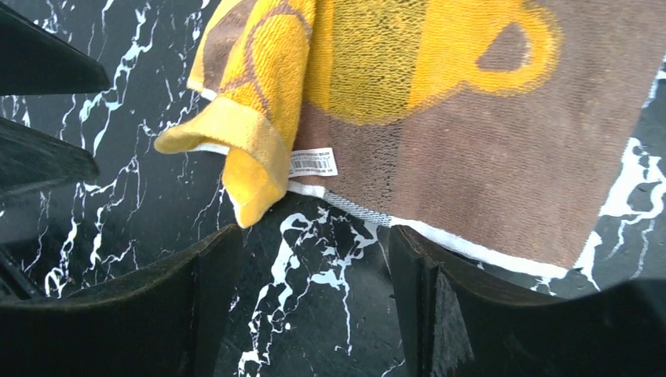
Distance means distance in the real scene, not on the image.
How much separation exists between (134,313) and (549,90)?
17.7cm

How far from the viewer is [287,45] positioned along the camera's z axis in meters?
0.145

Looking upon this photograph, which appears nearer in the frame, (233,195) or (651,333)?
(651,333)

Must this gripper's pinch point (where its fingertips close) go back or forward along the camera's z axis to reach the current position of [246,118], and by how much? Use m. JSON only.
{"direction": "back", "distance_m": 0.022}

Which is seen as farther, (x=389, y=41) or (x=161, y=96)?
(x=161, y=96)

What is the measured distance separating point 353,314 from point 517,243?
0.324 feet

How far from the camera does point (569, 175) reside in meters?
0.152

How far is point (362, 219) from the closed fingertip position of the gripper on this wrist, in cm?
5.1

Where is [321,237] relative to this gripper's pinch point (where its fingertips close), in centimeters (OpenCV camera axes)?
(0.1, 1.0, 5.7)

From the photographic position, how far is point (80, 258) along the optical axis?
30.0cm

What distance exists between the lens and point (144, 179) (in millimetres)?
262

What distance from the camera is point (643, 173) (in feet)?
0.474

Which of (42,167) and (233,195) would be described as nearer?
(42,167)

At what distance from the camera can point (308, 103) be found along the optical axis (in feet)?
0.604

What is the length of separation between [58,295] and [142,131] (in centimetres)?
19.2

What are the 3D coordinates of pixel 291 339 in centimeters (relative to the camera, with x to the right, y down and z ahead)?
(-2.7, 9.5, 21.9)

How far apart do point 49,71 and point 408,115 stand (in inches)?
7.35

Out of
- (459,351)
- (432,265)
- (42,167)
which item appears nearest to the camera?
(459,351)

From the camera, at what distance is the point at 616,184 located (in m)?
0.149

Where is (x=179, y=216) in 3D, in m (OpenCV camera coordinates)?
(-0.114, 0.018, 0.250)

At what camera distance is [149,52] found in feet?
0.823

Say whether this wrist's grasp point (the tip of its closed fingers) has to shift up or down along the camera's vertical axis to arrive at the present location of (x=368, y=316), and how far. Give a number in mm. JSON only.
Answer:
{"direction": "down", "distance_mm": 56}

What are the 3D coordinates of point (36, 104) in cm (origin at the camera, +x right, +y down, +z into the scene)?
(-27.3, -8.1, 31.0)

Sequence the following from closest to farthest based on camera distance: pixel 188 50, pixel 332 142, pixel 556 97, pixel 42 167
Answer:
pixel 42 167 → pixel 556 97 → pixel 332 142 → pixel 188 50

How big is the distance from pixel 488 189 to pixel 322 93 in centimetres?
9.6

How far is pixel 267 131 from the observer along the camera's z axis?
0.438 feet

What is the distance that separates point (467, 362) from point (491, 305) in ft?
0.059
